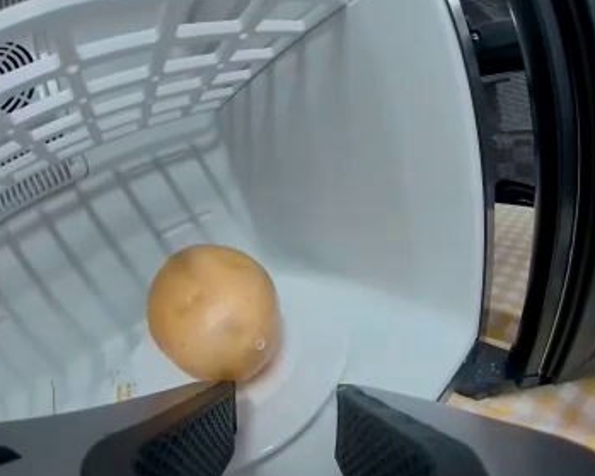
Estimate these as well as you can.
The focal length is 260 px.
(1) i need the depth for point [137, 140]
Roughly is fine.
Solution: The depth at point [137, 140] is 8 in.
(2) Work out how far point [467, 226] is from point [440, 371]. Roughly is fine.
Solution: The distance of point [467, 226] from point [440, 371] is about 3 in.
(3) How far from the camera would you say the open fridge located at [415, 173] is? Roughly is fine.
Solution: The distance from the camera to the open fridge located at [415, 173] is 5 in.
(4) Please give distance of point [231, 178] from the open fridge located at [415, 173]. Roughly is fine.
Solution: Measured in 3D, the distance from point [231, 178] to the open fridge located at [415, 173] is 7 in.
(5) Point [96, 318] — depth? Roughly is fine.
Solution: The depth of point [96, 318] is 7 in.
